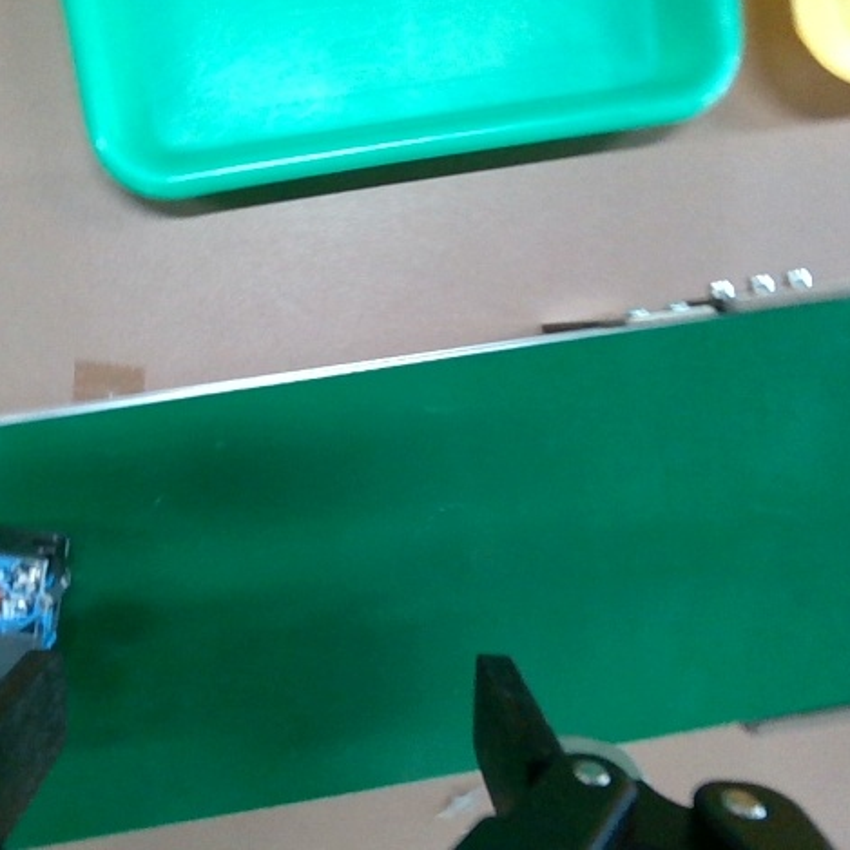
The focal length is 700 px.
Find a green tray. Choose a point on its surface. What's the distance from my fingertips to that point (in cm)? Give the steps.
Where the fingertips would meet: at (275, 673), depth ≈ 16.4 cm
Green tray: at (234, 84), depth ≈ 28.2 cm
Forward = object depth - fingertip depth = 28.2 - 16.4 = 11.8 cm
Right of the fingertips ≈ -2.4 cm
Down from the fingertips ≈ -19.5 cm
Straight-line distance = sqrt(forward^2 + right^2 + down^2) = sqrt(11.8^2 + (-2.4)^2 + (-19.5)^2) = 22.9 cm
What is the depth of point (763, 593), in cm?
24.8
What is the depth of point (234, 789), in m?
0.24
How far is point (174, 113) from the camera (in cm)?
28.2
